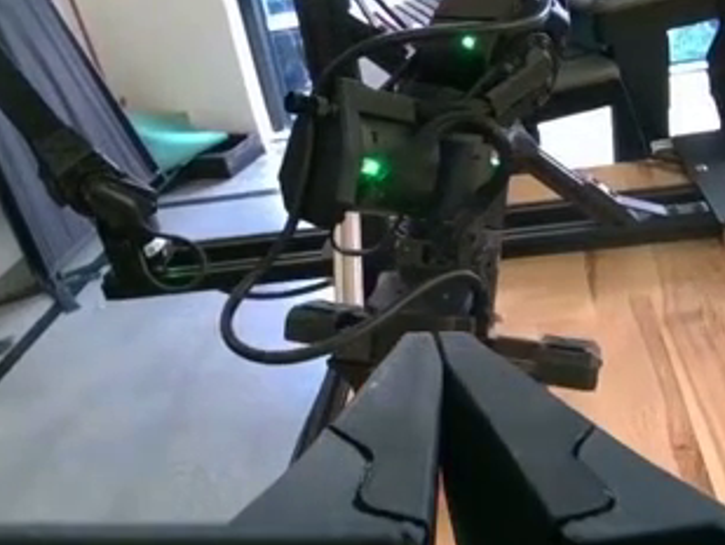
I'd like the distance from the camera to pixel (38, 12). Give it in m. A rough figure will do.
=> 2.94
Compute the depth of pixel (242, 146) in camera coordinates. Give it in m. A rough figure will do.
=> 3.58
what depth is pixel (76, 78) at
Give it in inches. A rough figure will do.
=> 121
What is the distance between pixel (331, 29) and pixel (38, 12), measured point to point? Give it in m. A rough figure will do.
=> 2.77
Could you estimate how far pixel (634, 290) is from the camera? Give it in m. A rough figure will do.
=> 0.61
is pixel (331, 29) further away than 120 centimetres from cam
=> no
